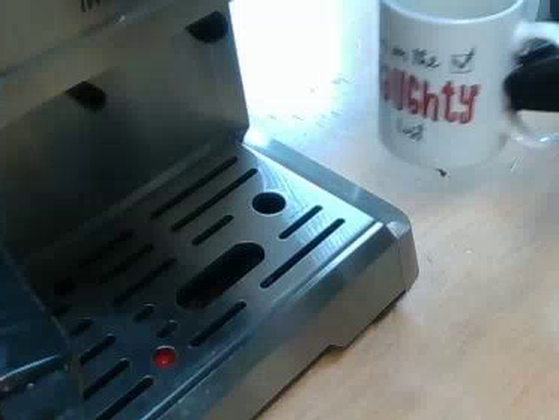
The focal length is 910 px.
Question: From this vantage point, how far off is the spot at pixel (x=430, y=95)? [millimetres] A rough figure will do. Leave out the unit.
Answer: 492

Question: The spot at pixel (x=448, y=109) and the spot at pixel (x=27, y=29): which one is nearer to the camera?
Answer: spot at pixel (x=27, y=29)

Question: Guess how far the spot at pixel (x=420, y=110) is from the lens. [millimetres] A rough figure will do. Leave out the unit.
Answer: 503

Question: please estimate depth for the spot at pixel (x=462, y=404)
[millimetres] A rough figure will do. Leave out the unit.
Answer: 468

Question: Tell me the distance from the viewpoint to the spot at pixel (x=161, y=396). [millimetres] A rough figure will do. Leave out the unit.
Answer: 404

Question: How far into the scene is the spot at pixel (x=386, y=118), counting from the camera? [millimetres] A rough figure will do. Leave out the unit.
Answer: 529

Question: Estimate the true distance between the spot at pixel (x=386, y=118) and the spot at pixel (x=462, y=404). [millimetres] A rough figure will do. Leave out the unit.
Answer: 170

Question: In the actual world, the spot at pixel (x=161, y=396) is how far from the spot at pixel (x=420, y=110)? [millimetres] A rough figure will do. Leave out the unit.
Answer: 213

